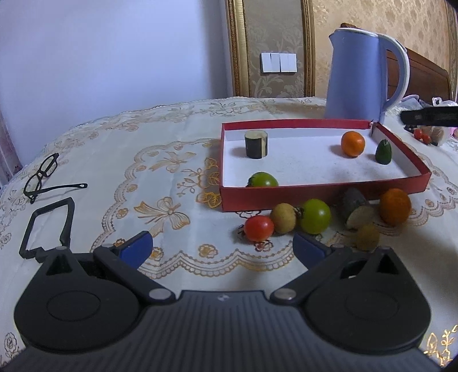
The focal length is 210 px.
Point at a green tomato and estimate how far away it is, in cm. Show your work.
Position in the image: (263, 180)
Edges: (248, 179), (276, 179)
Apparent span = 276 - 248 = 28 px
True span: about 3.1 cm
Distance from the camera = focal length * true span / apparent span = 210 * 3.1 / 28 = 23.2 cm
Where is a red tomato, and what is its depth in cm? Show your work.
Position in the image: (258, 227)
Edges: (245, 236), (272, 220)
Apparent span = sqrt((272 - 245)^2 + (236 - 220)^2) = 31 px
True span: about 2.9 cm
Distance from the camera = focal length * true span / apparent span = 210 * 2.9 / 31 = 19.6 cm
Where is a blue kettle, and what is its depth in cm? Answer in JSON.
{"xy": [362, 75], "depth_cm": 33.2}
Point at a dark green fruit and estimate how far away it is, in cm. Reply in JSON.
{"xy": [384, 152], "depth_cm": 27.5}
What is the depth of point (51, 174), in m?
0.35
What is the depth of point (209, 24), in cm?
74.6
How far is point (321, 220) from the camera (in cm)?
18.4
